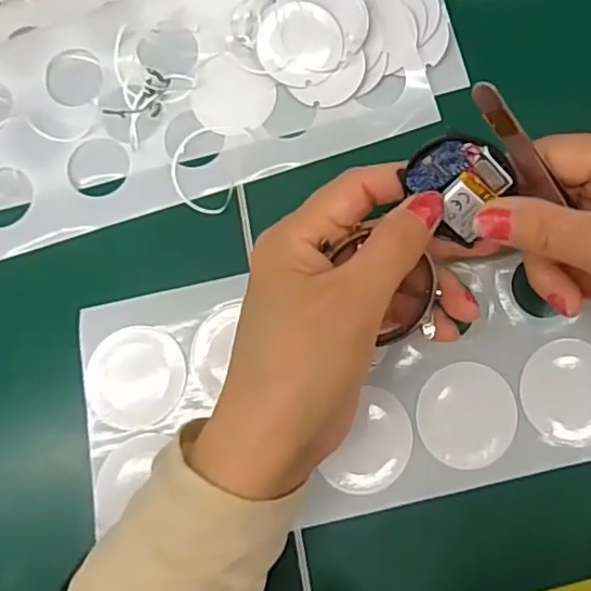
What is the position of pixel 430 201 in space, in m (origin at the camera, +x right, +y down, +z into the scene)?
(0.050, -0.035, 0.231)

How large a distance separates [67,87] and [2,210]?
2.59 inches

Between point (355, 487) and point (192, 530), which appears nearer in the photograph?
point (192, 530)

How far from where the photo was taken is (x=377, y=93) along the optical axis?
0.301 metres

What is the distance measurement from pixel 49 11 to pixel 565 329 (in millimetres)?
296

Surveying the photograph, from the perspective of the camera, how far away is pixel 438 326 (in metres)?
0.251

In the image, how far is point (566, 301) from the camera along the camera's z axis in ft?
0.737

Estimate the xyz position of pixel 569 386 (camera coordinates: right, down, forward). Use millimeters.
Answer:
(120, 40, 270)

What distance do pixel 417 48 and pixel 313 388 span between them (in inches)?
6.84

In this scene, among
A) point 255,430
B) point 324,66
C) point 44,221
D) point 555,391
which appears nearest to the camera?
point 255,430

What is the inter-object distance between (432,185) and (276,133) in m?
0.107

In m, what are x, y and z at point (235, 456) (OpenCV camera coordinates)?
(-0.017, 0.051, 0.232)

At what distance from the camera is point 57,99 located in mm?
331

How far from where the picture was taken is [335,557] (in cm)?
29.5

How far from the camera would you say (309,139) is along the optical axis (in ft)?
1.010

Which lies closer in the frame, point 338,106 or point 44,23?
point 338,106

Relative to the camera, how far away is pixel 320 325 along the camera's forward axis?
0.216m

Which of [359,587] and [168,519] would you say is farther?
[359,587]

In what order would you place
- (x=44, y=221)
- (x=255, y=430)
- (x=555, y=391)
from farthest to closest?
(x=44, y=221) → (x=555, y=391) → (x=255, y=430)

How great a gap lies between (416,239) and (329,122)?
4.14 inches

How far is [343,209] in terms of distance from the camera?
0.240 metres

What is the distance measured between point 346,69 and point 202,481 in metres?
0.188

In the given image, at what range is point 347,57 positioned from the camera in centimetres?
29.7
